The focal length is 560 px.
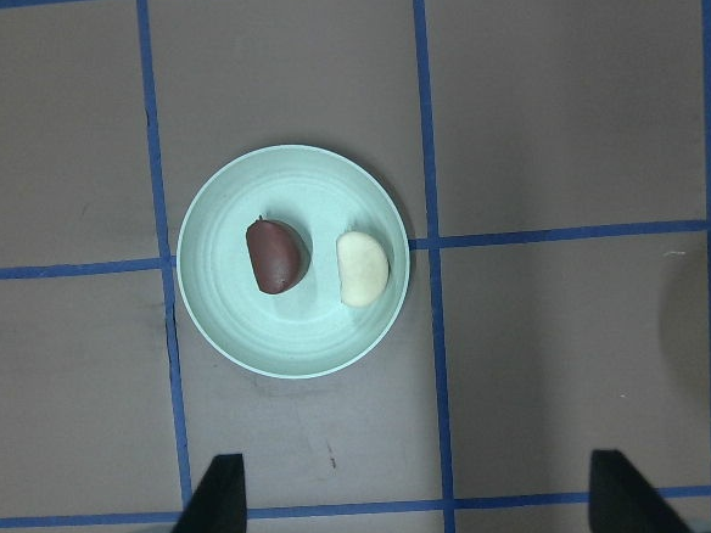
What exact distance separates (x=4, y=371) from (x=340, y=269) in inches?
13.19

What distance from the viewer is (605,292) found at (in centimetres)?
49.1

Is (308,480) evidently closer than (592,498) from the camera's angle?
No

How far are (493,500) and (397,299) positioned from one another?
209mm

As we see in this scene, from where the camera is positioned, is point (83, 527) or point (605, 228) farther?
point (83, 527)

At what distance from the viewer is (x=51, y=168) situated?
20.34 inches

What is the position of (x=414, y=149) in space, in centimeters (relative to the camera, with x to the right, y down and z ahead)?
(5.2, -10.3, 49.3)

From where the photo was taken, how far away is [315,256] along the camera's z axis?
1.654 feet

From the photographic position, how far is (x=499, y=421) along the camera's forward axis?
1.663ft

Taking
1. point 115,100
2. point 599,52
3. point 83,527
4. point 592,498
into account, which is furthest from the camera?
point 83,527

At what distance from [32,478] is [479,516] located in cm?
42.1

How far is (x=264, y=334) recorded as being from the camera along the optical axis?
51.1 cm

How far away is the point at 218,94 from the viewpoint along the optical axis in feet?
1.64

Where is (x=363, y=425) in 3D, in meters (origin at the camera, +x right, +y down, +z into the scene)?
(0.007, 0.145, 0.516)

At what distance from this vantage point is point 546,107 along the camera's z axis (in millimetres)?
482

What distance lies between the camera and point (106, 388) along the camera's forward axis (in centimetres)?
53.0

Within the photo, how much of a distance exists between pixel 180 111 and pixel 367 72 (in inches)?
6.66

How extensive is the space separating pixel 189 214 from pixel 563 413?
1.224 ft

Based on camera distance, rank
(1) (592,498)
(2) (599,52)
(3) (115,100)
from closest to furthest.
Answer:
(1) (592,498), (2) (599,52), (3) (115,100)

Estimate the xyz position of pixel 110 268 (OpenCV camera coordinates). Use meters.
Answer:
(-0.224, 0.002, 0.520)

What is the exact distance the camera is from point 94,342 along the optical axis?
527 millimetres

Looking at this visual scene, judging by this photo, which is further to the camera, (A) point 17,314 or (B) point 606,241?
(A) point 17,314

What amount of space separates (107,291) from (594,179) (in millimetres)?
447
